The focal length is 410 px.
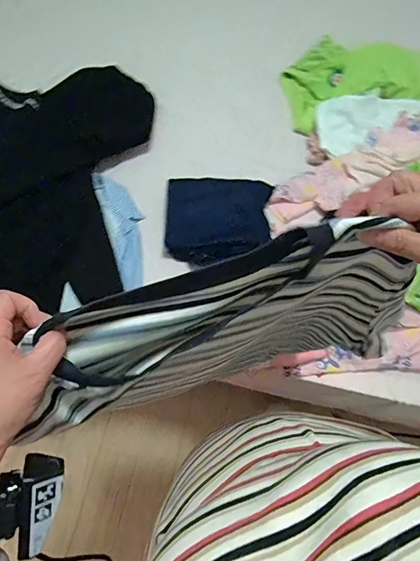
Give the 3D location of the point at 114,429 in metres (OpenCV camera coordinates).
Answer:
(-0.309, 0.482, 1.336)

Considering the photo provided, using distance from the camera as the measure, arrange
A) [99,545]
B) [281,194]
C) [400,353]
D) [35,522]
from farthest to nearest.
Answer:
1. [99,545]
2. [281,194]
3. [400,353]
4. [35,522]

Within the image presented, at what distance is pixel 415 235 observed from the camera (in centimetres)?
29.1

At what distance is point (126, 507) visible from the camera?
1292mm

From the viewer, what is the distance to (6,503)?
0.29 meters

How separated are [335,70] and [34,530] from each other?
1.24 metres

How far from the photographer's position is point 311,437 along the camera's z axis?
0.39 m

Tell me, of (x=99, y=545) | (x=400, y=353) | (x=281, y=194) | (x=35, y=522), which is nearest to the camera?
(x=35, y=522)

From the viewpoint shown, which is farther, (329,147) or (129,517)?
(129,517)

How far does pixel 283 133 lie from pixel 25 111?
0.69 metres

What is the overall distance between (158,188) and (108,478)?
3.013 ft

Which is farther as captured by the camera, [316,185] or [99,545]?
[99,545]

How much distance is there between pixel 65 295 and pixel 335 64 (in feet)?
3.10

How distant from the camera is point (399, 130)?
1.04 m

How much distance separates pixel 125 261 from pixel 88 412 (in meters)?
0.58

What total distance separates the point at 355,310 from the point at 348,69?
973 mm

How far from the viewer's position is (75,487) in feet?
4.11

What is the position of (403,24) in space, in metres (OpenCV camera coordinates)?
(0.791, -1.046, 1.682)

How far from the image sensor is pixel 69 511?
1219 millimetres

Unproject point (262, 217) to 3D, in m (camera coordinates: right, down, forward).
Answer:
(0.125, -0.149, 0.980)

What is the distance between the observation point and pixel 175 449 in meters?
1.38

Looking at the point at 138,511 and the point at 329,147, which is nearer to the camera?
the point at 329,147

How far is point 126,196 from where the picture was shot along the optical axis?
98.5 centimetres
